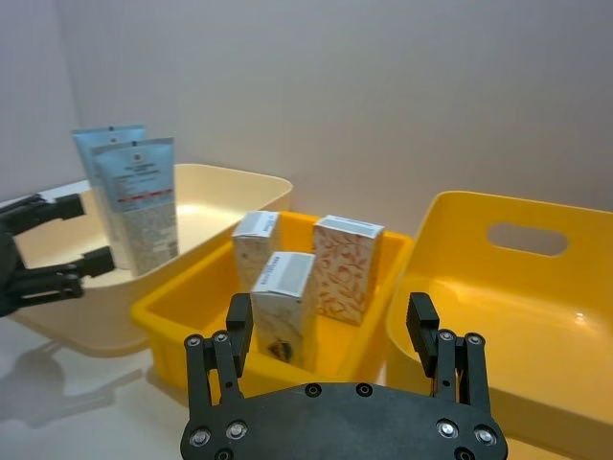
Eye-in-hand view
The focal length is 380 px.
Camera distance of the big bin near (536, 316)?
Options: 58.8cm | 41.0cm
41.0cm
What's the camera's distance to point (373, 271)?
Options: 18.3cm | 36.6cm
36.6cm
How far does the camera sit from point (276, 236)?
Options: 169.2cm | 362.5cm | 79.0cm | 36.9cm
36.9cm
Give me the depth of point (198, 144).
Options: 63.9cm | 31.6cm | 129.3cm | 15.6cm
63.9cm
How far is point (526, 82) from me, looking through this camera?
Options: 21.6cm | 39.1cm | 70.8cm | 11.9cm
39.1cm
